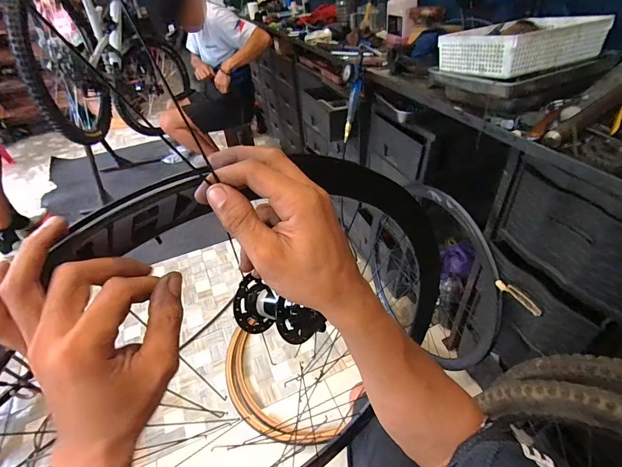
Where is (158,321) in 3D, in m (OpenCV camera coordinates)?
(-0.103, 0.060, 0.227)

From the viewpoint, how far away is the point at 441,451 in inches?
12.49

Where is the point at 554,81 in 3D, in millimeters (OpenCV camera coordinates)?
(577, -359, 776)

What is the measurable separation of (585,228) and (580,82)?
402mm

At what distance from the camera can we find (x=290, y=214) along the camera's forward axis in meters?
0.23

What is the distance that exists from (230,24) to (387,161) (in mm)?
1186

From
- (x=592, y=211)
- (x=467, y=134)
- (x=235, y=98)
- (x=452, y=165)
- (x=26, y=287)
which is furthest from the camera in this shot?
(x=235, y=98)

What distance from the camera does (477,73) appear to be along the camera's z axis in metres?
0.80

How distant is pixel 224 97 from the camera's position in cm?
190.4

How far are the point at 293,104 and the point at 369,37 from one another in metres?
0.71

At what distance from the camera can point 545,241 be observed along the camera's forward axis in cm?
74.1

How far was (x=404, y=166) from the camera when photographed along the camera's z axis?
116.0 cm

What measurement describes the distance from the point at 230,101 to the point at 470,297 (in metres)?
1.64

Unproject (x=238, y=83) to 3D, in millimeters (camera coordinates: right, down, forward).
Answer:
(-405, -836, 1883)

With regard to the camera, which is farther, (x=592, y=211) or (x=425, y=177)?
(x=425, y=177)

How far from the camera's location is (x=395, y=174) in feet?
3.96

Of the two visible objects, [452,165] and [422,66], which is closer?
[452,165]

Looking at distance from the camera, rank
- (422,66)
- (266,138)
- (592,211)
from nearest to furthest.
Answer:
1. (592,211)
2. (422,66)
3. (266,138)

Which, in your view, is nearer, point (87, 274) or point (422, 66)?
point (87, 274)

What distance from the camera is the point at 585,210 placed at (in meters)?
0.64

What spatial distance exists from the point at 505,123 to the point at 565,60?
0.21 m

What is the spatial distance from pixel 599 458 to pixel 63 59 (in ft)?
7.36

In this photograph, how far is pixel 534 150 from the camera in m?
0.69
